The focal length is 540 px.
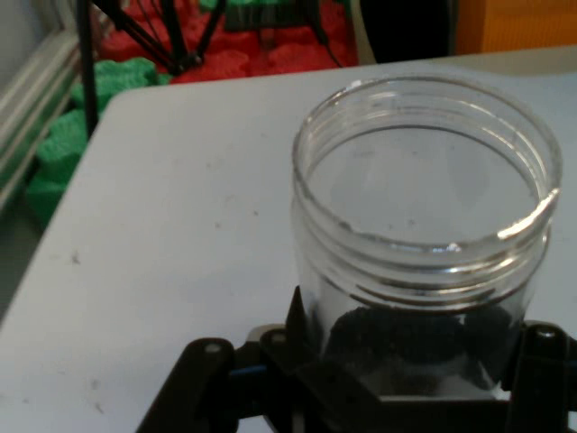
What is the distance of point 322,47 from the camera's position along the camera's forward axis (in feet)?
2.866

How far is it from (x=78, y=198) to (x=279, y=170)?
8.01 inches

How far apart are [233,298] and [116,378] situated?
100 mm

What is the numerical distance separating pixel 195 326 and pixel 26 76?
1.930 ft

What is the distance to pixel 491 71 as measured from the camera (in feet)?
2.101

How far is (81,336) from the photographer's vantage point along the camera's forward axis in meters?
0.416

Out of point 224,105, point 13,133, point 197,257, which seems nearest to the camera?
point 197,257

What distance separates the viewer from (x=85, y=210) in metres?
0.534

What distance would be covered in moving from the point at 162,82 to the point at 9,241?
13.33 inches

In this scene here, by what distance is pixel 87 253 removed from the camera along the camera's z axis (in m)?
0.487

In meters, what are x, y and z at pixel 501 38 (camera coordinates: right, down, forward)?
(0.273, -0.229, 0.707)

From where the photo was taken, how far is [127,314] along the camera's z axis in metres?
0.428

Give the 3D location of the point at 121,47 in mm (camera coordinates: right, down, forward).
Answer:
(-293, -296, 961)

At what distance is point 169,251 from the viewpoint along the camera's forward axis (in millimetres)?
475

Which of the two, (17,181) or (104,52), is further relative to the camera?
(104,52)

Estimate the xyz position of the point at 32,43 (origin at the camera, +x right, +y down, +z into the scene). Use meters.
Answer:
(-0.423, -0.284, 0.906)

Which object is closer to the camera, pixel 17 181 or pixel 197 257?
pixel 197 257

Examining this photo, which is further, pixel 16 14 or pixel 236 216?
pixel 16 14

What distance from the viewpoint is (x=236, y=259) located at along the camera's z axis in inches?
18.03

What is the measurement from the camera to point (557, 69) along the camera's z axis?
0.624 m

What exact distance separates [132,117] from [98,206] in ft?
0.551

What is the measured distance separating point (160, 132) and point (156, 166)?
2.72 inches

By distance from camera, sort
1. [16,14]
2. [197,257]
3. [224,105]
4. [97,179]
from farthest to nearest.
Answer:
[16,14], [224,105], [97,179], [197,257]
